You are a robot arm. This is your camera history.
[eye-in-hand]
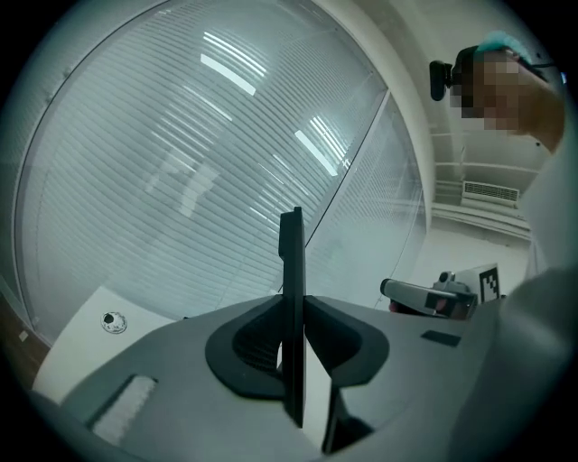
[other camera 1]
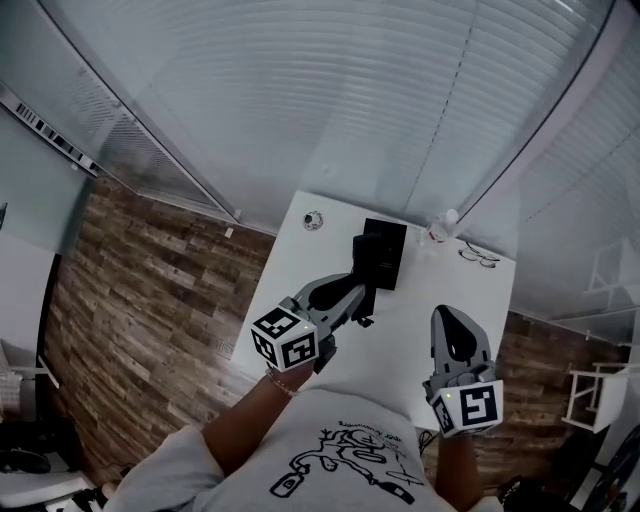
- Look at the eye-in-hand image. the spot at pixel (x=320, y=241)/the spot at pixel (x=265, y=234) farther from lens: the spot at pixel (x=320, y=241)
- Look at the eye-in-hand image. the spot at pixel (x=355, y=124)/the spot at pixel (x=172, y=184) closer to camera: the spot at pixel (x=172, y=184)
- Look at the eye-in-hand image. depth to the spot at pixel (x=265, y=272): 17.2 inches
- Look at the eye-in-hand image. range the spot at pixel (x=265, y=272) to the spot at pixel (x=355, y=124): 29.2 inches
